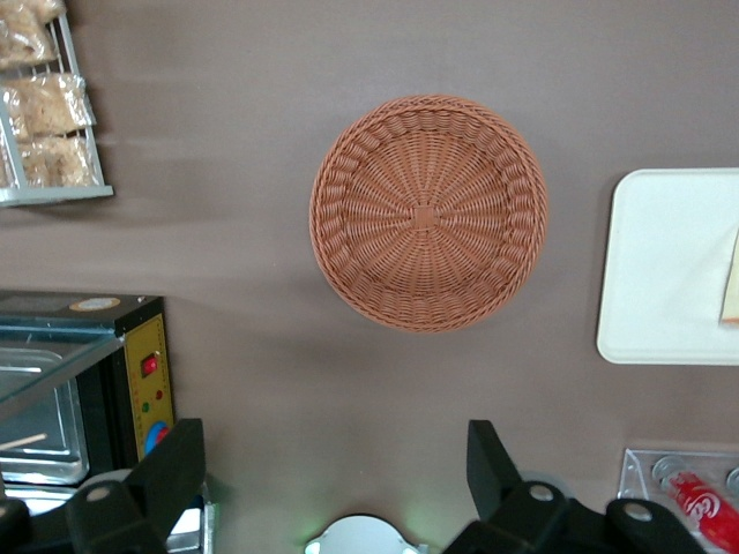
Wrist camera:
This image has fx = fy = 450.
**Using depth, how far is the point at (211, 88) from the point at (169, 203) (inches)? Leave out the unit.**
6.6

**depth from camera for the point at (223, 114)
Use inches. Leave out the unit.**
23.5

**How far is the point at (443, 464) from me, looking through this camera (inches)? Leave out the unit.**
27.5

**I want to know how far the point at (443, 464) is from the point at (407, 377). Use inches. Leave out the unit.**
6.2

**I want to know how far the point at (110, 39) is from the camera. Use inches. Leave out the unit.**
23.0

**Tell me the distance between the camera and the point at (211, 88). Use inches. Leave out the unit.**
23.2

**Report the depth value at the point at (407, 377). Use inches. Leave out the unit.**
26.3

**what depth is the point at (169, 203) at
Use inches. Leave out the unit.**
24.8

